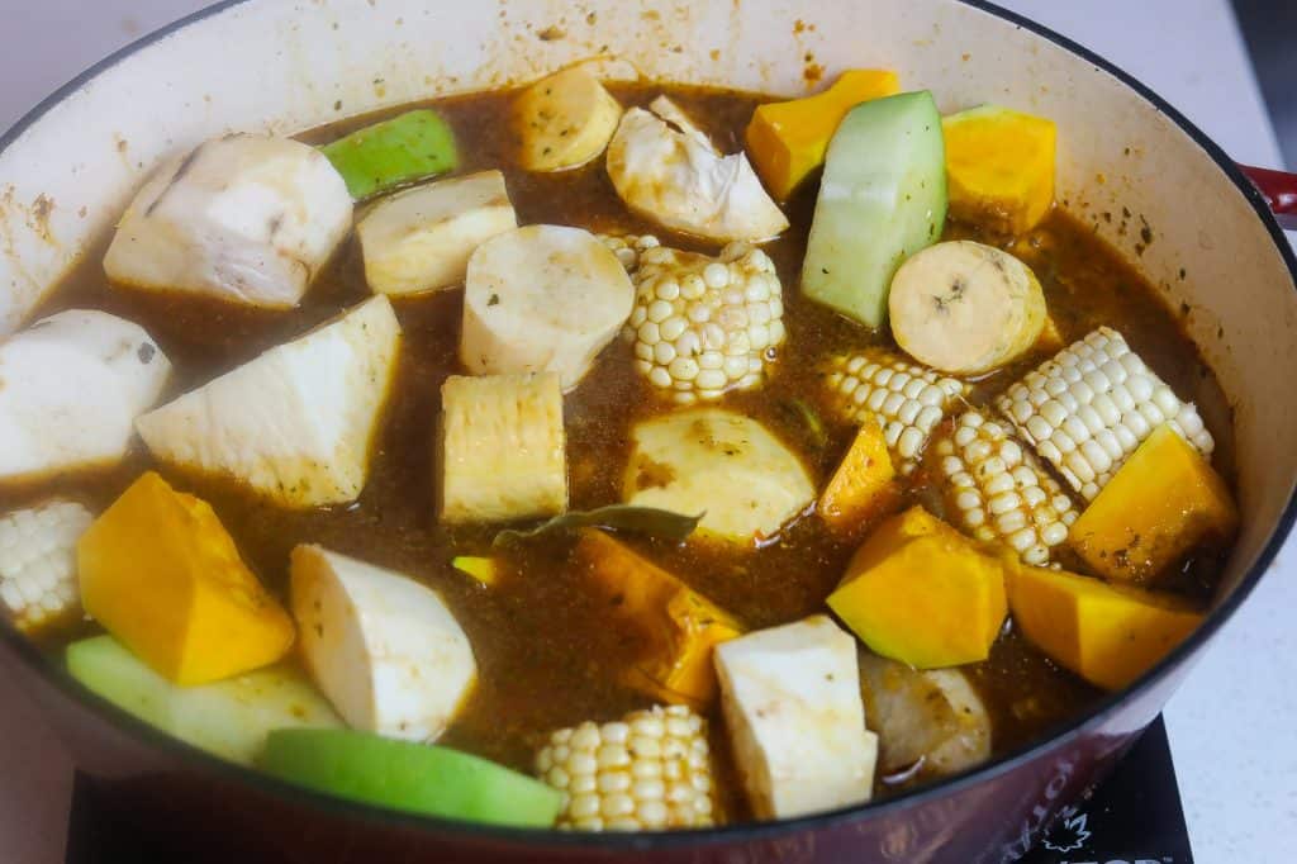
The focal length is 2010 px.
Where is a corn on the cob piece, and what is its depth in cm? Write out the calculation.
Position in the image: (1096, 411)
Opposite edges: (994, 406), (1197, 413)
Size in pixels = sqrt((1197 - 994)**2 + (413 - 406)**2) = 203 px
True size ~ 5.3 cm
Distance from the camera = focal length * true size / size in pixels = 2010 * 5.3 / 203 = 52.5 cm
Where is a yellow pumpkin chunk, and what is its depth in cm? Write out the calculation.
Position in the image: (177, 588)
Opposite edges: (103, 516), (261, 665)
Size in pixels = sqrt((261 - 103)**2 + (665 - 516)**2) = 217 px
True size ~ 5.1 cm
Distance from the camera = focal length * true size / size in pixels = 2010 * 5.1 / 217 = 47.2 cm
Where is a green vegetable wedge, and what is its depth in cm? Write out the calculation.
Position in the image: (411, 775)
Opposite edges: (267, 748), (560, 807)
Size in pixels = sqrt((560 - 267)**2 + (807 - 748)**2) = 299 px
True size ~ 6.6 cm
Distance from the camera = focal length * true size / size in pixels = 2010 * 6.6 / 299 = 44.4 cm
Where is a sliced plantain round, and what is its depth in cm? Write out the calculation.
Position in the image: (965, 308)
Opposite edges: (888, 303), (1045, 313)
Size in pixels = sqrt((1045 - 888)**2 + (313 - 303)**2) = 157 px
True size ~ 4.3 cm
Distance from the camera = focal length * true size / size in pixels = 2010 * 4.3 / 157 = 55.1 cm
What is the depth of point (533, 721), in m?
0.481
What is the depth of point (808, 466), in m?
0.533
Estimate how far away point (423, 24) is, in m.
0.621
